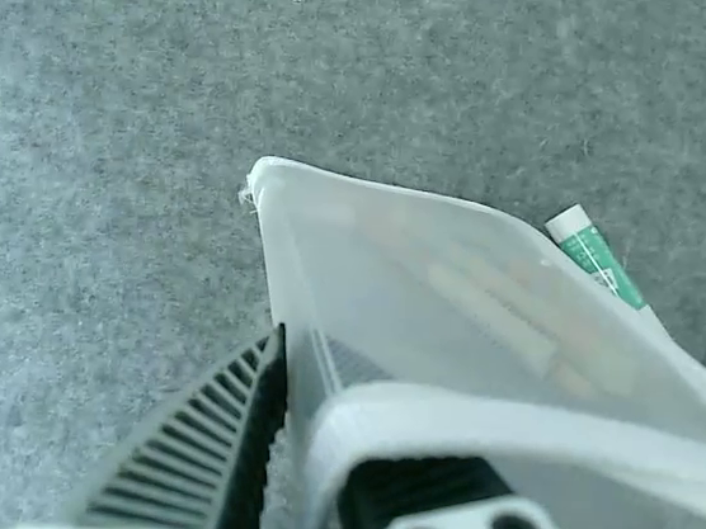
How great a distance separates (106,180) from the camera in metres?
0.269

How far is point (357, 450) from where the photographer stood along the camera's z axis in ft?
0.294

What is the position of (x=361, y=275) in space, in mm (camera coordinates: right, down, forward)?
(3, 5, 224)

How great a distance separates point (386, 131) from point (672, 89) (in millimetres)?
151

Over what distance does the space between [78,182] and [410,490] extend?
240 mm

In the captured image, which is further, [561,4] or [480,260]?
[561,4]

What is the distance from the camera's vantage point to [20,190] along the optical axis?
0.265 meters

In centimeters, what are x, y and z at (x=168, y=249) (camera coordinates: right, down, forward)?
(-8.5, -0.7, 26.4)

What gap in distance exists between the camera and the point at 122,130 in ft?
0.902

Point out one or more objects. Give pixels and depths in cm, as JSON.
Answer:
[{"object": "pouch", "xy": [450, 291], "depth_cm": 23.6}]

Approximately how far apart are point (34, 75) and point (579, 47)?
0.272 meters

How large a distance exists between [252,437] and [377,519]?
0.029 m

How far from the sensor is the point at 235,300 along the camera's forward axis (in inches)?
10.32

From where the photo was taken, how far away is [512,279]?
24.7 cm

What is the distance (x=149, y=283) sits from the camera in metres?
0.261

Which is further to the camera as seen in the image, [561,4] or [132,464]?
[561,4]

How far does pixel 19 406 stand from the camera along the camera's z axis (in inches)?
9.65
